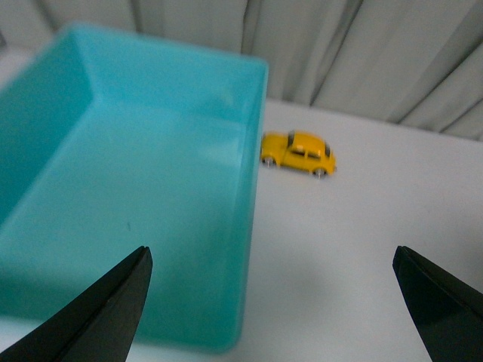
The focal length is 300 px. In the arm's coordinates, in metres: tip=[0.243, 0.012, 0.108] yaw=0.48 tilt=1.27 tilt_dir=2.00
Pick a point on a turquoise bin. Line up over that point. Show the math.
Turquoise bin: at (156, 188)
Spot straight below the gripper: (219, 343)
Gap right in the picture ≈ -0.074 m
Gap up in the picture ≈ 0.183 m
Picture right, in the arm's axes = (cos(yaw), sin(yaw)) = (cos(0.48), sin(0.48)) = (0.887, 0.462)
Picture up, in the arm's axes = (-sin(yaw), cos(yaw)) = (-0.462, 0.887)
Move = gap right * picture right + gap up * picture up = -0.074 * (0.887, 0.462) + 0.183 * (-0.462, 0.887) = (-0.150, 0.128) m
New position = tip + move = (0.243, 0.012) + (-0.150, 0.128) = (0.093, 0.140) m
Length of the move = sqrt((-0.150)^2 + 0.128^2) = 0.197 m
Lined up already (within 0.02 m)? 0.197 >= 0.02, so no
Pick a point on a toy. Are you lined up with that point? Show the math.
Toy: at (297, 150)
Spot straight below the gripper: (219, 343)
Gap right in the picture ≈ 0.093 m
Gap up in the picture ≈ 0.239 m
Picture right, in the arm's axes = (cos(yaw), sin(yaw)) = (cos(0.48), sin(0.48)) = (0.887, 0.462)
Picture up, in the arm's axes = (-sin(yaw), cos(yaw)) = (-0.462, 0.887)
Move = gap right * picture right + gap up * picture up = 0.093 * (0.887, 0.462) + 0.239 * (-0.462, 0.887) = (-0.028, 0.255) m
New position = tip + move = (0.243, 0.012) + (-0.028, 0.255) = (0.215, 0.267) m
Length of the move = sqrt((-0.028)^2 + 0.255^2) = 0.257 m
Lined up (within 0.02 m)? 0.257 >= 0.02, so no
